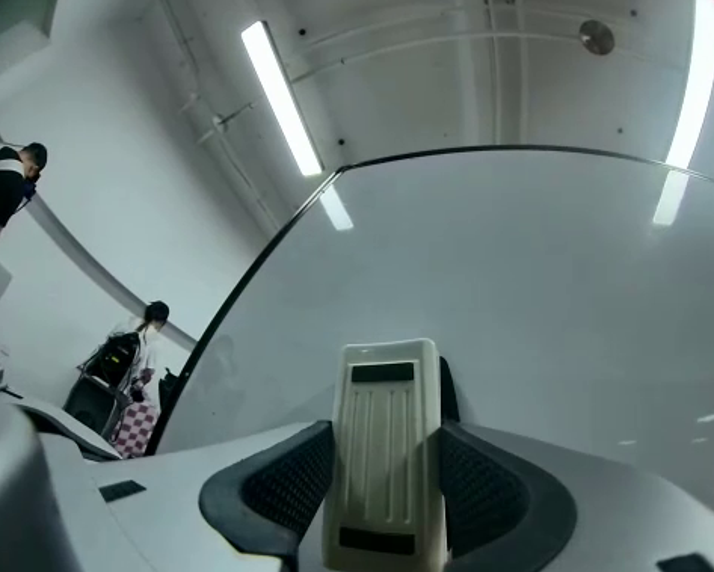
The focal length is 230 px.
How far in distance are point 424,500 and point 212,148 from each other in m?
3.457

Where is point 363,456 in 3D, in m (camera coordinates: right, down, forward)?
(0.000, 0.076, 0.087)

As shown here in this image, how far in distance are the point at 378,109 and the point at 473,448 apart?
8.175 feet

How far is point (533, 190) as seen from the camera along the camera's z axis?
21.1 centimetres

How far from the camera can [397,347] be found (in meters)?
0.102

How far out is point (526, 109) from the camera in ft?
4.212

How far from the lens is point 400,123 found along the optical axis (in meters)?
1.900

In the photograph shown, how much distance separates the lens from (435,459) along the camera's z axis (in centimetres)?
7.8

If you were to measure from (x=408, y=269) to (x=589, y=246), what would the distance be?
166mm

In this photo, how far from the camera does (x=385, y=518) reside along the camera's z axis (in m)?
0.071

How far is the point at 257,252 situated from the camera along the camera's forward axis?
3.240 m

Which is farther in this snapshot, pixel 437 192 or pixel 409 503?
pixel 437 192

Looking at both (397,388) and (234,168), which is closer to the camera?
(397,388)

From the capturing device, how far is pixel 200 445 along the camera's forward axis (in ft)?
0.504

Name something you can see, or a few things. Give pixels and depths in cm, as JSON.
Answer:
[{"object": "whiteboard", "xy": [593, 314], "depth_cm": 10.3}, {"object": "eraser", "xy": [387, 458], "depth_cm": 8.3}]

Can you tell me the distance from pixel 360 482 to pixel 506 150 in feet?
1.516

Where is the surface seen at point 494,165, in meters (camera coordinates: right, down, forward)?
(0.193, -0.183, 0.278)

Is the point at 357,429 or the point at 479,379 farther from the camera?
the point at 479,379
